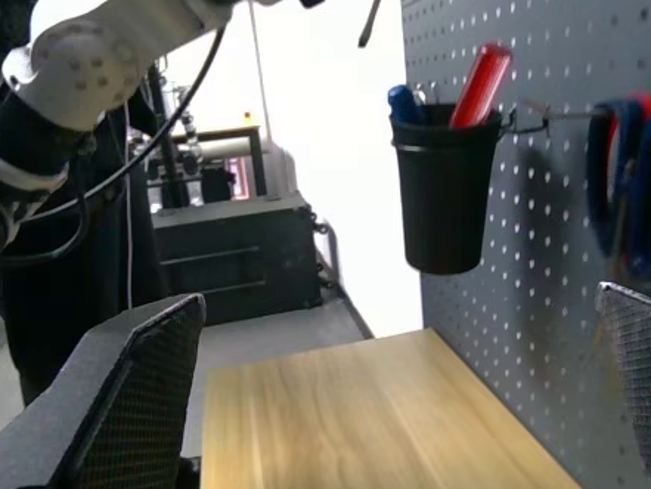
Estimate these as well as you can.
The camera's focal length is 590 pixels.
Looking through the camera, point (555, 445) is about 45.4 cm away.
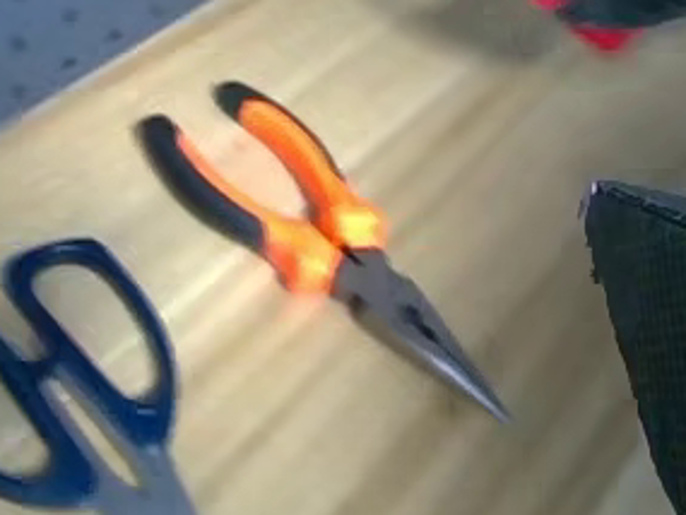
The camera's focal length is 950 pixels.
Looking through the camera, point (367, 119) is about 38.1 cm away.
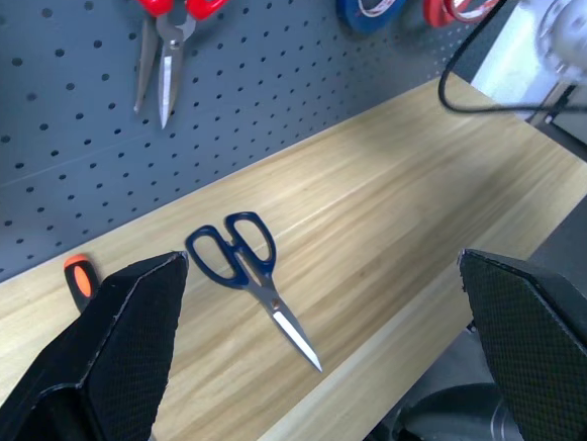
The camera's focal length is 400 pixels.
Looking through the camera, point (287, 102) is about 43.6 cm away.
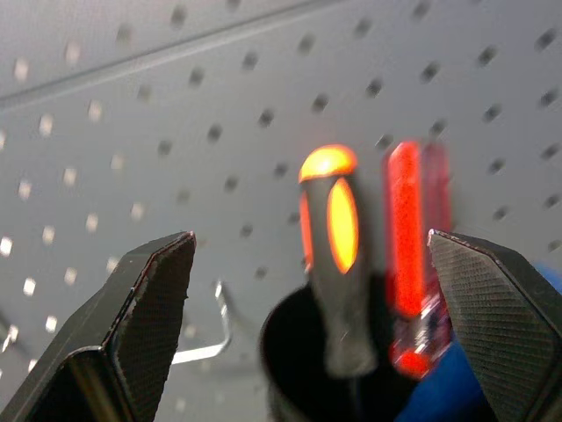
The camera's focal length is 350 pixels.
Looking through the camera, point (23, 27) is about 16.2 cm away.
